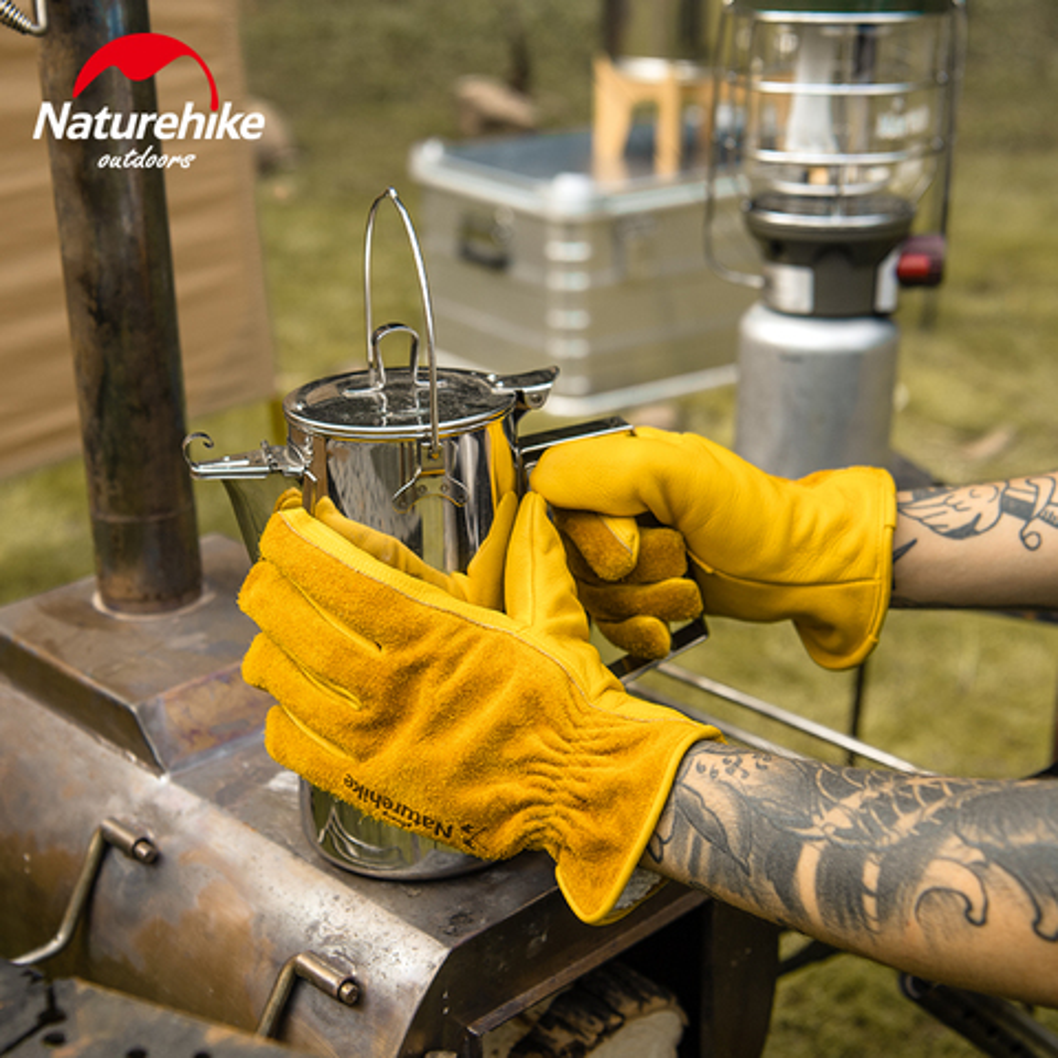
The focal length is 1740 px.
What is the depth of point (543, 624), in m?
0.81
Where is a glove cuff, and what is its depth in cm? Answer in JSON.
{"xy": [618, 807], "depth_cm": 78.4}
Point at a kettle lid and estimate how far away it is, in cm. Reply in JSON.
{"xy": [397, 404], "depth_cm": 82.9}
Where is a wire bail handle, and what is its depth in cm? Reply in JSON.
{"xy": [400, 327], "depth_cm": 84.6}
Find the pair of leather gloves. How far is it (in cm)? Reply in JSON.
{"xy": [532, 662], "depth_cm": 79.2}
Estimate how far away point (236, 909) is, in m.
0.89
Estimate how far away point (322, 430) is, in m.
0.80
